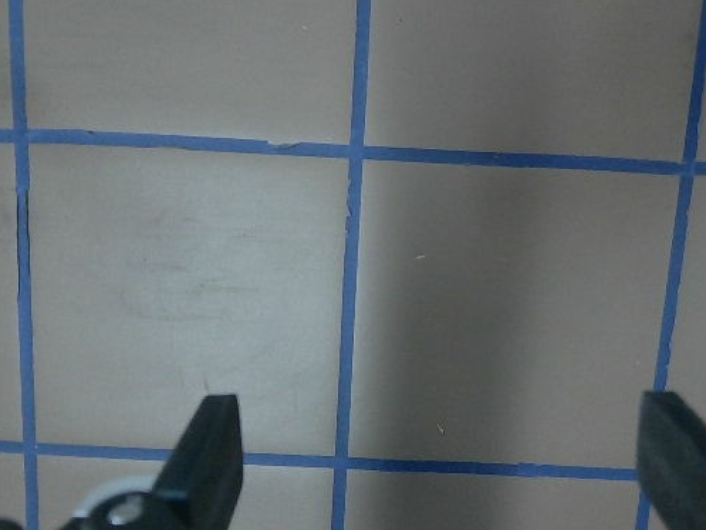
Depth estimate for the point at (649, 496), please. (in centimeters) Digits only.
12.6
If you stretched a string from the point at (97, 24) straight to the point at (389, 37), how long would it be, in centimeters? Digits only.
20.0
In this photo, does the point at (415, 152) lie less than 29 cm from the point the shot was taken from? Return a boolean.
false
